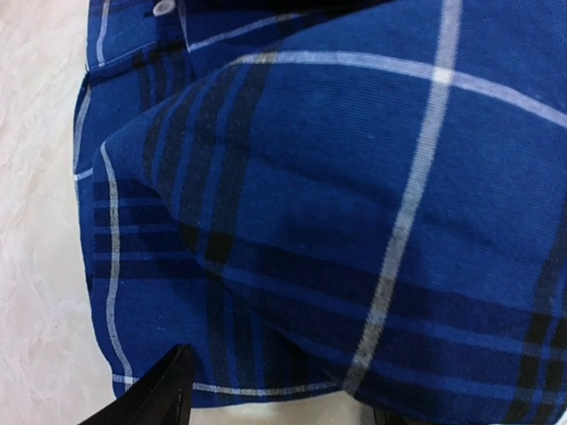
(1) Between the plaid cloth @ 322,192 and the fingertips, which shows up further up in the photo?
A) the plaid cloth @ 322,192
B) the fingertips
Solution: A
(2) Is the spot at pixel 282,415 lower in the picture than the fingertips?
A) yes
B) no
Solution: A
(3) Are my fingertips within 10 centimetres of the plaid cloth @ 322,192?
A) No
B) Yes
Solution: B
